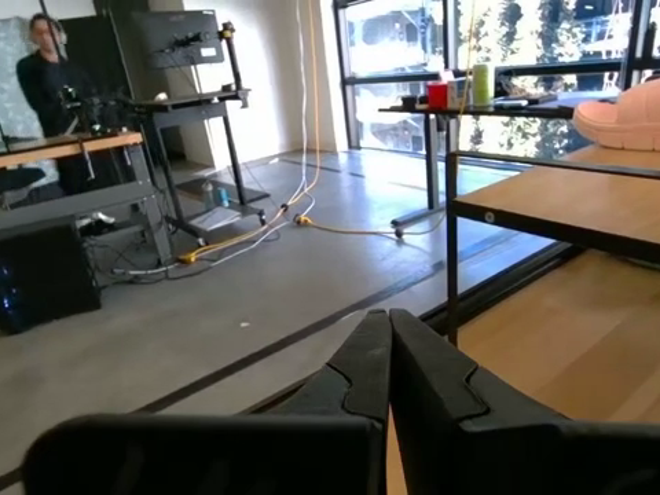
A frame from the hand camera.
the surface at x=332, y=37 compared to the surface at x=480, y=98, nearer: The surface at x=480, y=98.
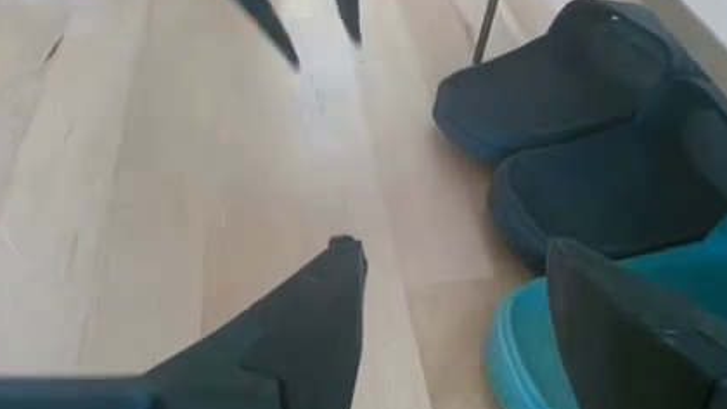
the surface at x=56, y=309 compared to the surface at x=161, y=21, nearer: The surface at x=56, y=309.
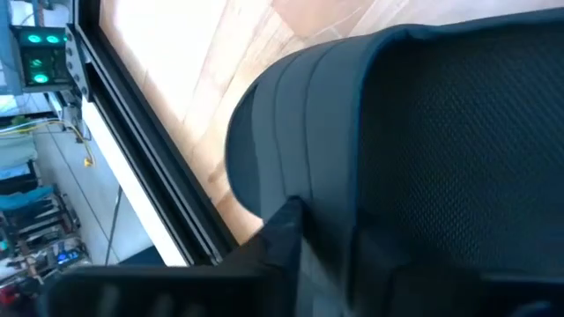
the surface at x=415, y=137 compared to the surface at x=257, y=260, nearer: The surface at x=257, y=260.
